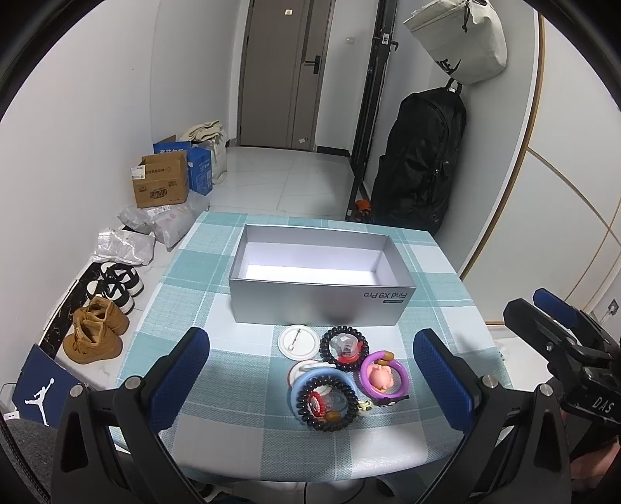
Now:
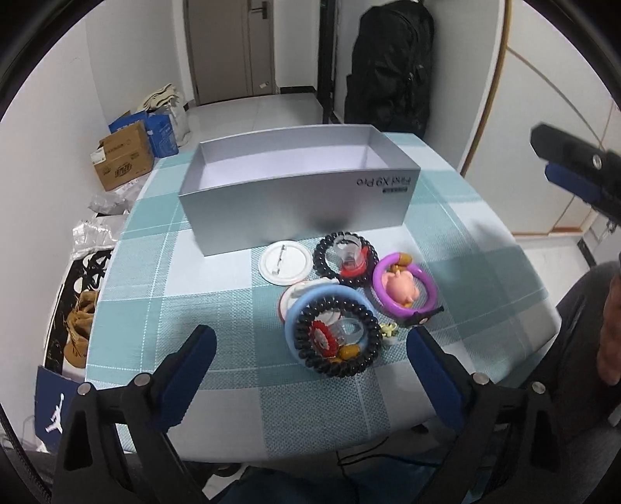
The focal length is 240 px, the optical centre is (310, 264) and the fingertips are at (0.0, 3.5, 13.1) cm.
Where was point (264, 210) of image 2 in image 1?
[290, 301]
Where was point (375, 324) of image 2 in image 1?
[355, 401]
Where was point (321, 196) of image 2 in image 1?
[336, 300]
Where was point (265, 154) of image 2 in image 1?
[296, 245]
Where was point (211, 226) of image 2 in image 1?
[248, 303]
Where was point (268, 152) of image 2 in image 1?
[299, 244]
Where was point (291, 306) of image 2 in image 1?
[297, 377]
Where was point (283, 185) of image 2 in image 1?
[307, 288]
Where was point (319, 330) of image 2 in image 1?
[314, 398]
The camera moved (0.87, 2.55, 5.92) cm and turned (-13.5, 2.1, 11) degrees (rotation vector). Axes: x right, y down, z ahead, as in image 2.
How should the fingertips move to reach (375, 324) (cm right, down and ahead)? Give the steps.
In image 1: (355, 401)
Lens distortion: too large to triangulate
Depth ≈ 13.7 cm
Right of the camera ≈ 3.9 cm
Down from the camera ≈ 3.6 cm
From the fingertips = (right, down, depth) - fingertips = (3.9, 3.6, 13.7) - (0.0, 3.5, 13.1) = (3.9, 0.1, 0.6) cm
If I closed now, would that point be between the fingertips? maybe
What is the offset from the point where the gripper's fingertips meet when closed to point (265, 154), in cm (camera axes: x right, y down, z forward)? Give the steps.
In image 1: (296, 245)
Lens distortion: too large to triangulate
Depth ≈ 22.2 cm
Right of the camera ≈ -4.5 cm
Down from the camera ≈ -11.2 cm
From the fingertips = (right, down, depth) - fingertips = (-4.5, -11.2, 22.2) - (0.0, 3.5, 13.1) = (-4.5, -14.7, 9.1) cm
If I closed now, would that point be between the fingertips? no
